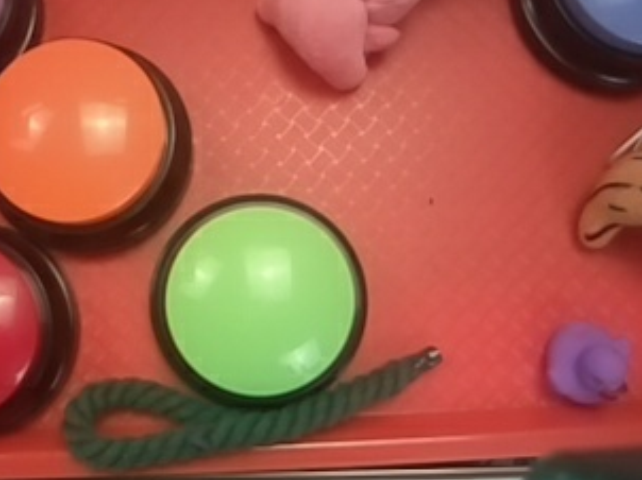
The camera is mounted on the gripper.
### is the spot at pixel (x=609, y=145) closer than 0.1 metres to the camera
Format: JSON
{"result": false}

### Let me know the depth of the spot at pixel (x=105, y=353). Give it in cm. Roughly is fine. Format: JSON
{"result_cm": 29}

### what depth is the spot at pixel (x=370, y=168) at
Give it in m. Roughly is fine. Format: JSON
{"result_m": 0.31}

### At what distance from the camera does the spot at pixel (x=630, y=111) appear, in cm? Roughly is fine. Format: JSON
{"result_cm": 32}

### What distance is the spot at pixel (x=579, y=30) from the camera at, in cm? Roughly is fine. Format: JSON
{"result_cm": 30}

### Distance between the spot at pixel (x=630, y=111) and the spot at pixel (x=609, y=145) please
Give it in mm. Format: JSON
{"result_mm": 18}

